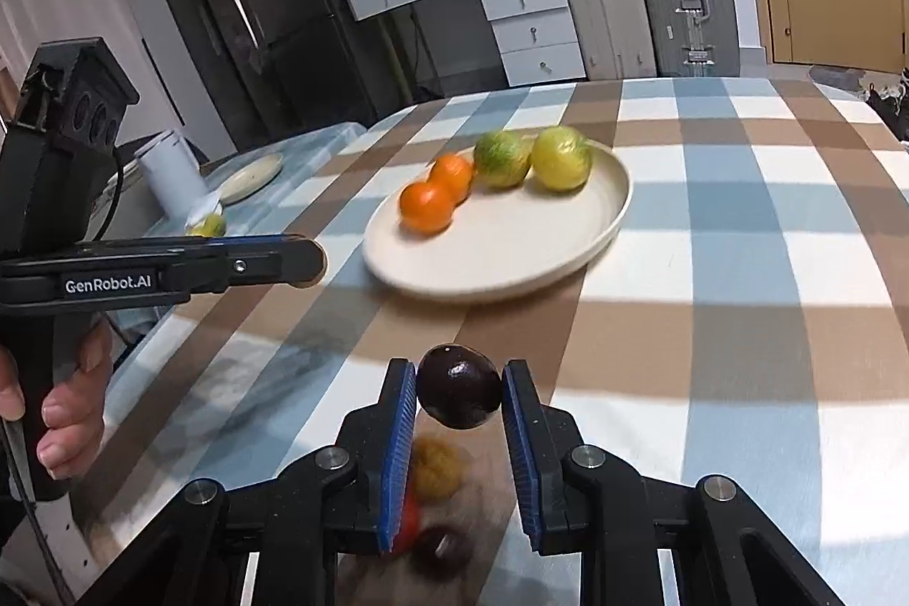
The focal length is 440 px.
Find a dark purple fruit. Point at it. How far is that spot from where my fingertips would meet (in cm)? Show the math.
Where the fingertips would meet: at (459, 388), depth ≈ 12.9 cm
Dark purple fruit: at (457, 381), depth ≈ 11.5 cm
Forward = object depth − fingertip depth = 11.5 − 12.9 = -1.4 cm
Right of the fingertips ≈ -0.1 cm
Down from the fingertips ≈ -0.6 cm
Total distance = √(forward² + right² + down²) = √((-1.4)² + (-0.1)² + (-0.6)²) = 1.5 cm
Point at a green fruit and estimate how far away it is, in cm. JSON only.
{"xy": [561, 152], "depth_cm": 29.8}
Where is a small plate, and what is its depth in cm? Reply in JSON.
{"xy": [259, 171], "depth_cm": 92.0}
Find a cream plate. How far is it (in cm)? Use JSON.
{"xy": [509, 242], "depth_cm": 29.5}
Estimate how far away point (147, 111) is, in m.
2.488
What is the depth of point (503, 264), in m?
0.278
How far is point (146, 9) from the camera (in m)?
2.095
